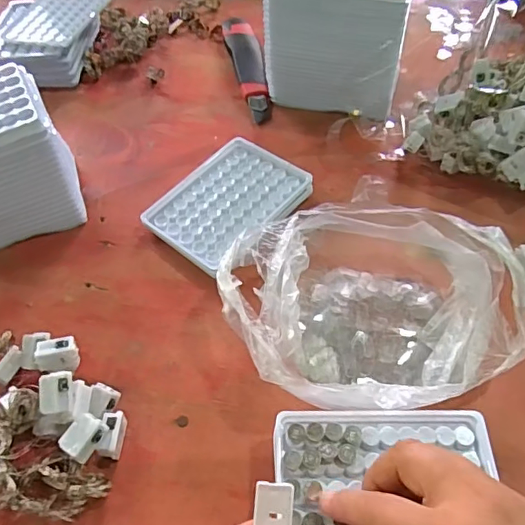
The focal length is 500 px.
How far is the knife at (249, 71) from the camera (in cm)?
58.0
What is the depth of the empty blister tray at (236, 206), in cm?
45.3
